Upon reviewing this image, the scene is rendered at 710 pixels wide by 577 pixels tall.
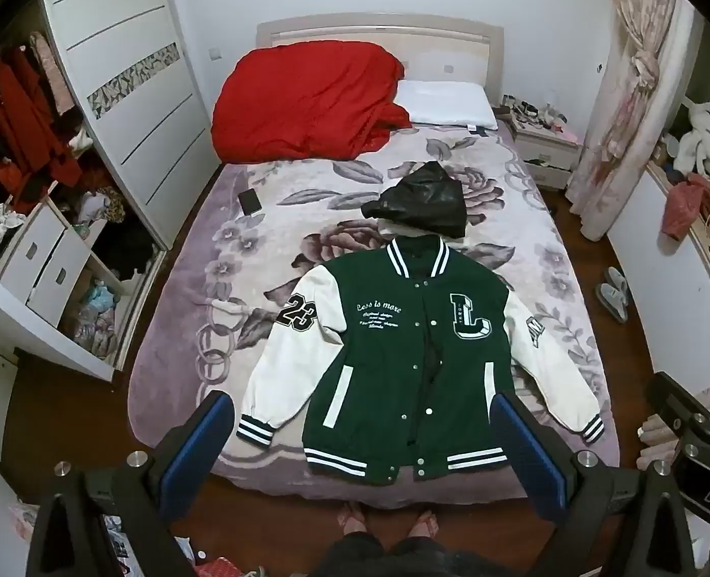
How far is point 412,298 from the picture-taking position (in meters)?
1.00

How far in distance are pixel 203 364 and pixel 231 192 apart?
35.23 inches

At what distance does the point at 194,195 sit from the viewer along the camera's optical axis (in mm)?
2228

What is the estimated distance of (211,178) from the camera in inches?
95.83

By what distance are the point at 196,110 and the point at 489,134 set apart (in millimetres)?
2213

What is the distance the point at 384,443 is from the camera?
2.448 ft

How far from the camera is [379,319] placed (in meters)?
0.95

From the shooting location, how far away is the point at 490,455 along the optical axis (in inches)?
27.09

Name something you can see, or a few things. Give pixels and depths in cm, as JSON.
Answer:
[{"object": "nightstand", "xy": [546, 150], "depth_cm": 184.7}, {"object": "white pillow", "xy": [444, 104], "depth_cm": 167.6}, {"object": "black leather garment", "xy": [421, 201], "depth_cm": 108.2}, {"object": "heaped red quilt", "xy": [302, 104], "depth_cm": 141.7}, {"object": "small dark phone", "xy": [252, 202], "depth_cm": 137.3}, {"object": "floral bed cover", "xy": [267, 241], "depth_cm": 121.7}]

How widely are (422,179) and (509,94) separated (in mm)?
1621

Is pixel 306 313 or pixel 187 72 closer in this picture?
pixel 306 313

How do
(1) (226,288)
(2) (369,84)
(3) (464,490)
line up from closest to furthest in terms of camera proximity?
(3) (464,490) → (1) (226,288) → (2) (369,84)

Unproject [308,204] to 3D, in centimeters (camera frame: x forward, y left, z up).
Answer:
(132.6, 20.2, 37.1)

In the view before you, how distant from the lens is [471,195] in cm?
132.8

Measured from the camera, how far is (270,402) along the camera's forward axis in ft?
2.70

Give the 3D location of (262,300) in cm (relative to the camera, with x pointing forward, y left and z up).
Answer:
(105.5, 32.2, -4.2)

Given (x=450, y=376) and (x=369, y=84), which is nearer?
(x=450, y=376)

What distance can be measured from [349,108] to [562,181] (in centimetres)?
182.3
